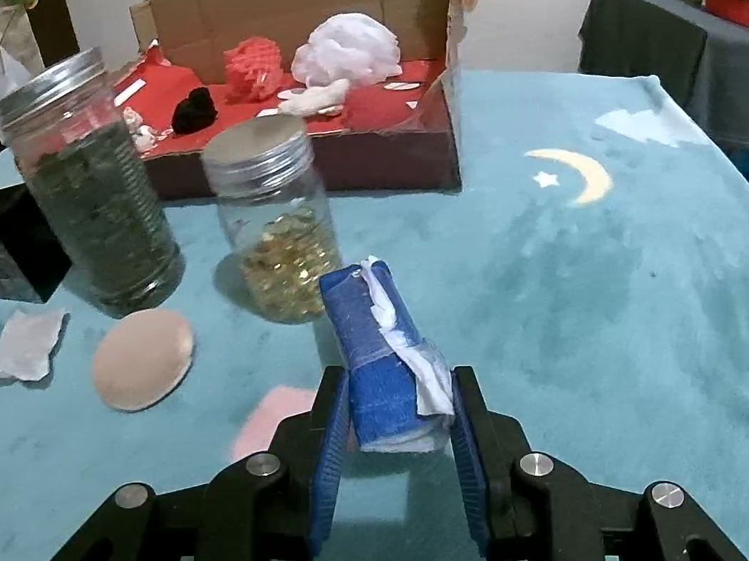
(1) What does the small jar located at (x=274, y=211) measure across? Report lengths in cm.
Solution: I'd put it at 4 centimetres.
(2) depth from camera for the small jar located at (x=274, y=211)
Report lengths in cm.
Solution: Somewhere near 15 centimetres.
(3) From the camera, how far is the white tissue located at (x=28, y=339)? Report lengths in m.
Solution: Its depth is about 0.17 metres.
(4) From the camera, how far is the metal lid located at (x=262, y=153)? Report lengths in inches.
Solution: Roughly 5 inches from the viewpoint.
